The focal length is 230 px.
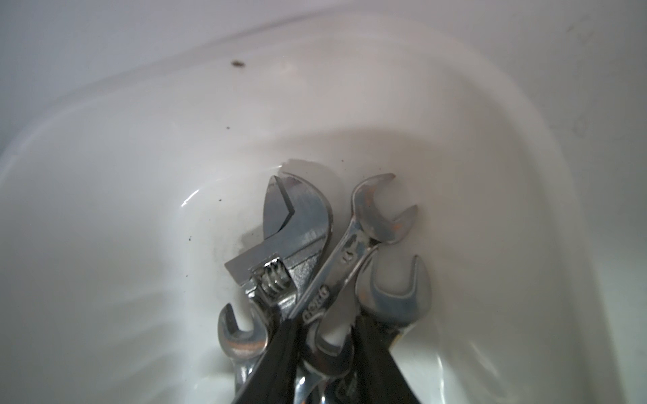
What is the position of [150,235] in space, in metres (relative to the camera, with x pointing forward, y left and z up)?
(0.114, 0.087, -0.016)

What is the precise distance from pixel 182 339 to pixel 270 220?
0.075m

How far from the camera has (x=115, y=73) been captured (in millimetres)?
141

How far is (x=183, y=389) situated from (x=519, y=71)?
0.719 feet

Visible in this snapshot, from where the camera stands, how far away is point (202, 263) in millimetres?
114

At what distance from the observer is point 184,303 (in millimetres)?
115

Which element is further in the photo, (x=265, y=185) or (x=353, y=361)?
(x=265, y=185)

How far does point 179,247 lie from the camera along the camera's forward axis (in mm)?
114

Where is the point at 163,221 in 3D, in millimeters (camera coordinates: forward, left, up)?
(114, 80, -10)

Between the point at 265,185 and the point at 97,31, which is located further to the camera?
the point at 97,31

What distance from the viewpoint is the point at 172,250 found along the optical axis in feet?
0.375

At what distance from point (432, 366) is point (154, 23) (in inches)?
9.36

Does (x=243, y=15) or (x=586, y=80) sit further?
(x=243, y=15)

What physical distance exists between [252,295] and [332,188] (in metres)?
0.058

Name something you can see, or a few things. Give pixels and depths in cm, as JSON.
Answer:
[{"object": "chrome wrench", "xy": [333, 344], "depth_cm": 9.8}]

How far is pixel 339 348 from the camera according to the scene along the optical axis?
9.0 centimetres

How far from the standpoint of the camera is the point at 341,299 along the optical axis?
0.102 metres

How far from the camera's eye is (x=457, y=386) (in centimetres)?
10.2
